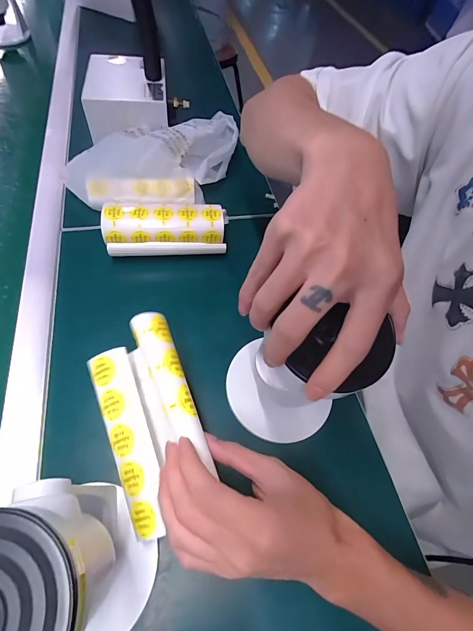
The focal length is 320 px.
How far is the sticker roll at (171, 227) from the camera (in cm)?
45.9
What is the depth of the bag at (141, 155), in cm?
52.5
